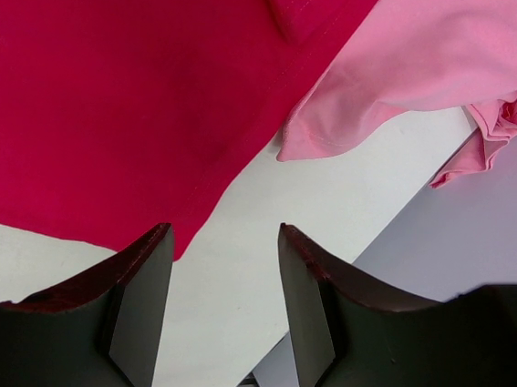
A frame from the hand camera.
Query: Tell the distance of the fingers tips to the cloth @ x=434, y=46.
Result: roughly 169 millimetres
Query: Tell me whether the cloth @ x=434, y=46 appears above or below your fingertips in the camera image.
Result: above
